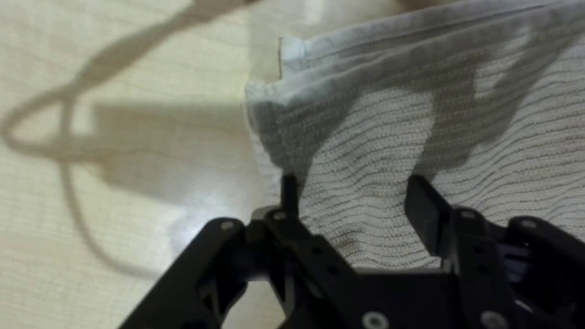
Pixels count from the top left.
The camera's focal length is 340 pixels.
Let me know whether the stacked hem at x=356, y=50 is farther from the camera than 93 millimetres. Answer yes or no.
yes
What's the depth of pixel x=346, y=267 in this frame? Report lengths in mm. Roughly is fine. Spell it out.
eighty-nine millimetres
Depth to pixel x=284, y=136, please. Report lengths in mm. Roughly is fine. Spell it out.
one hundred fifty-four millimetres
